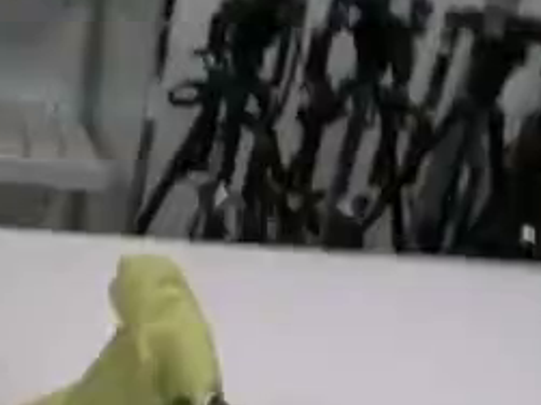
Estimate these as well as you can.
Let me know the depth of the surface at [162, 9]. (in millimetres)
940mm
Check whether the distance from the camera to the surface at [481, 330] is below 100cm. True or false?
true
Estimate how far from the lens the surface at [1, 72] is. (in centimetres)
131.2cm
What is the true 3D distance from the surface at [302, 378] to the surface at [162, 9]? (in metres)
0.612m
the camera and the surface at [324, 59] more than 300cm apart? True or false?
false
